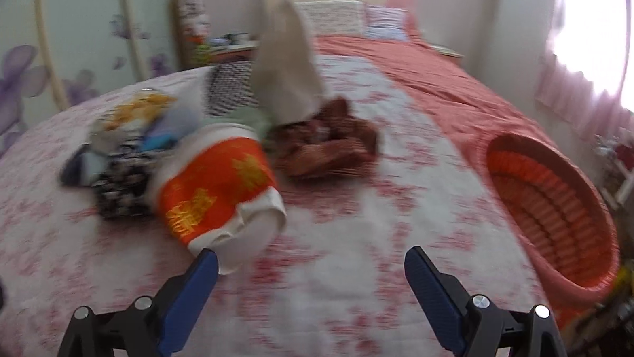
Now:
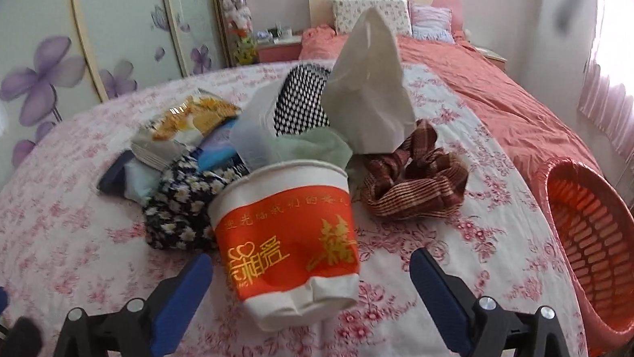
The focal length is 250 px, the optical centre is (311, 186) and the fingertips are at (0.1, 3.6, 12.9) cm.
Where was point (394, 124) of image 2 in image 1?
[307, 97]
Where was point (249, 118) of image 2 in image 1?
[185, 105]
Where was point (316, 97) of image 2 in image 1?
[246, 84]
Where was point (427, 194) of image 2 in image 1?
[335, 152]
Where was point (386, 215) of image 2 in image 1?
[299, 174]
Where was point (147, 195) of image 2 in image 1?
[96, 175]
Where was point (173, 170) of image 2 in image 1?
[117, 149]
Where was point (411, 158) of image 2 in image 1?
[326, 127]
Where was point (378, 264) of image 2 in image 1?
[294, 219]
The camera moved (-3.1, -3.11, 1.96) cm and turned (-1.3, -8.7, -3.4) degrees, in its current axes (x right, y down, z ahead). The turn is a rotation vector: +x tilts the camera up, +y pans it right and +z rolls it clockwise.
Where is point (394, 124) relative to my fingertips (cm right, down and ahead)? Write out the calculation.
In image 1: (307, 97)
Lens distortion: too large to triangulate
Estimated depth ≈ 17.1 cm
Right of the camera ≈ 6.1 cm
Down from the camera ≈ -4.5 cm
Offset = (right, down, depth) - fingertips = (6.1, -4.5, 17.1) - (0.1, 3.6, 12.9) = (6.0, -8.1, 4.2) cm
If I closed now, would that point be between the fingertips? no
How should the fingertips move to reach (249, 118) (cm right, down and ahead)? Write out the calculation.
In image 1: (185, 105)
Lens distortion: too large to triangulate
Estimated depth ≈ 16.2 cm
Right of the camera ≈ -4.3 cm
Down from the camera ≈ -4.6 cm
Offset = (right, down, depth) - fingertips = (-4.3, -4.6, 16.2) - (0.1, 3.6, 12.9) = (-4.4, -8.2, 3.3) cm
If I closed now, would that point be between the fingertips? no
